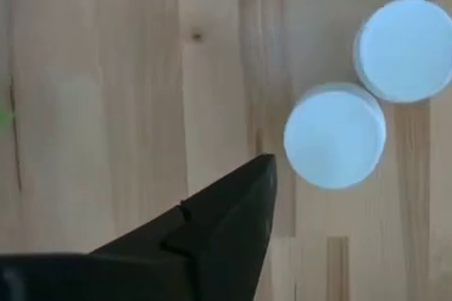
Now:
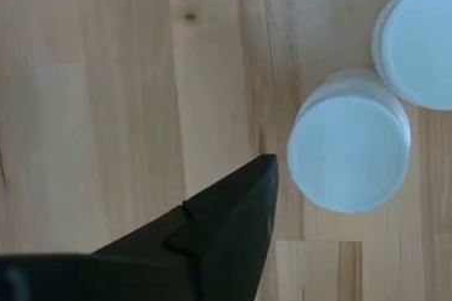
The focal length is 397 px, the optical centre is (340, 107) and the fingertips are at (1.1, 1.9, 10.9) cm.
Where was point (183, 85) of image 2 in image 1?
[189, 96]
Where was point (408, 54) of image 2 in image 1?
[380, 55]
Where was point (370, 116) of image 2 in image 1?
[352, 106]
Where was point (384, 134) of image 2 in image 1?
[364, 125]
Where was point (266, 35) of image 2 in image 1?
[262, 52]
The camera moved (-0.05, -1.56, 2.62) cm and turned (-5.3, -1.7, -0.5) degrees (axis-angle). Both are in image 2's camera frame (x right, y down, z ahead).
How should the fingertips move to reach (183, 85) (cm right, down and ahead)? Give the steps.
Same point in image 1: (189, 96)
Lens distortion: small
With the camera's turn undone = (189, 96) rotated by (5.3, 1.7, 0.5) degrees = (202, 58)
Parallax in y = 58 − 85 = -27 px
Pixels from centre = 58 − 107 = -49 px
Depth = (focal length × move down − pixels from centre × move ahead) ÷ parallax = (397 × (-1.56) − (-49) × 2.62) ÷ (-27) = (-619.32 − (-128.38)) ÷ (-27) = -490.94 ÷ (-27) = 18.2 cm
Right of the camera = (x − centre x) × depth ÷ focal length = (183 − 340) × 18.2 ÷ 397 = -7.2 cm
Down from the camera = (y − centre y) × depth ÷ focal length = (85 − 107) × 18.2 ÷ 397 = -1.0 cm
From the fingertips = (right, down, depth) − fingertips = (-7.2, -1.0, 18.2) − (1.1, 1.9, 10.9) = (-8.3, -2.9, 7.3) cm
If I closed now, would that point be between the fingertips? no
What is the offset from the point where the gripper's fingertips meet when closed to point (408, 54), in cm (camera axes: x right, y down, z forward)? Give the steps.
Same point in image 1: (380, 55)
Lens distortion: small
With the camera's turn undone = (380, 55) rotated by (5.3, 1.7, 0.5) degrees = (393, 17)
Parallax in y = 17 − 54 = -37 px
Pixels from centre = 17 − 107 = -90 px
Depth = (focal length × move down − pixels from centre × move ahead) ÷ parallax = (397 × (-1.56) − (-90) × 2.62) ÷ (-37) = (-619.32 − (-235.8)) ÷ (-37) = -383.52 ÷ (-37) = 10.4 cm
Right of the camera = (x − centre x) × depth ÷ focal length = (408 − 340) × 10.4 ÷ 397 = 1.8 cm
Down from the camera = (y − centre y) × depth ÷ focal length = (54 − 107) × 10.4 ÷ 397 = -1.4 cm
From the fingertips = (right, down, depth) − fingertips = (1.8, -1.4, 10.4) − (1.1, 1.9, 10.9) = (0.7, -3.3, -0.5) cm
If I closed now, would that point be between the fingertips? no
